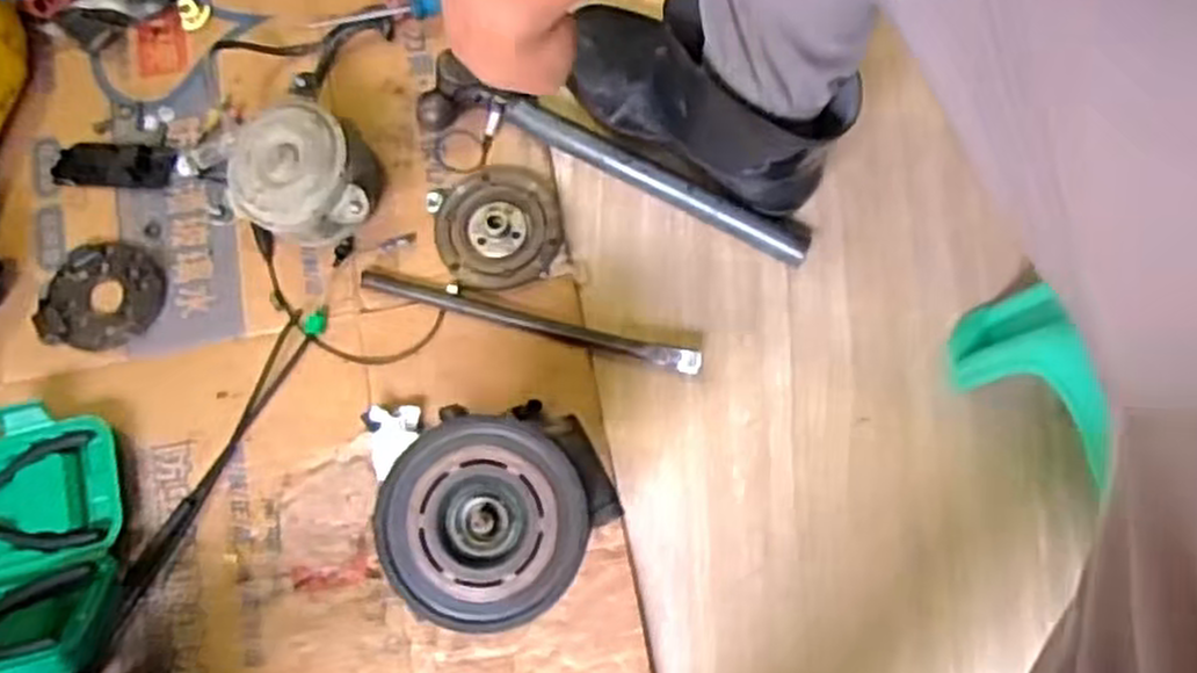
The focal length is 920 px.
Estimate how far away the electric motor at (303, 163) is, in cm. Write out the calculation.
Edges: (225, 172), (383, 172)
True span ≈ 12.2 cm
Span in pixels = 383 − 225 = 158 px
Distance = focal length × true span ÷ span in pixels = 920 × 12.2 ÷ 158 = 71.0 cm
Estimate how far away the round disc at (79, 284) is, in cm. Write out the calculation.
Edges: (39, 300), (165, 299)
True span ≈ 10.1 cm
Span in pixels = √((165 − 39)² + (300 − 299)²) = 126 px
Distance = focal length × true span ÷ span in pixels = 920 × 10.1 ÷ 126 = 73.7 cm
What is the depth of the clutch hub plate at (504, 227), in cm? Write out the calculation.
Edges: (433, 227), (564, 228)
True span ≈ 10.4 cm
Span in pixels = √((564 − 433)² + (228 − 227)²) = 131 px
Distance = focal length × true span ÷ span in pixels = 920 × 10.4 ÷ 131 = 73.0 cm
